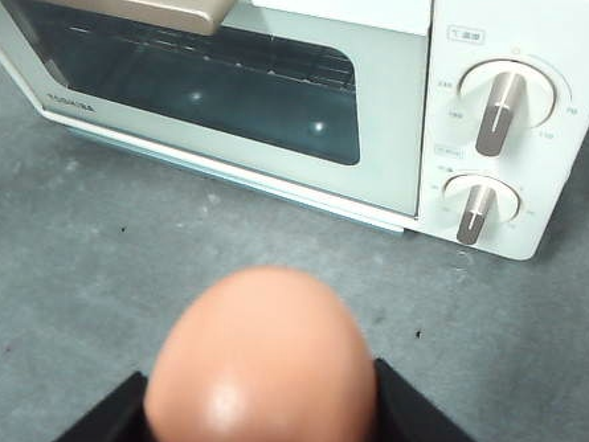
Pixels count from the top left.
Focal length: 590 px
quick check: point (4, 238) or the reddish-brown egg at (258, 401) closer to cam?
Answer:
The reddish-brown egg at (258, 401)
Could you estimate how far point (164, 360) is from the camera?
Answer:
Roughly 4.0 inches
please estimate depth for point (354, 65)
Answer:
Roughly 10.6 inches
Where along the depth axis is point (348, 45), counting from the camera?
Answer:
Roughly 10.3 inches
Which is the more faraway one, point (416, 60) or point (328, 409)?
Answer:
Point (416, 60)
Let me know the depth of point (482, 127).
Answer:
Roughly 9.5 inches
Estimate how far the reddish-brown egg at (258, 401) lies from point (348, 45) in the physical scene.
Answer:
Roughly 8.0 inches
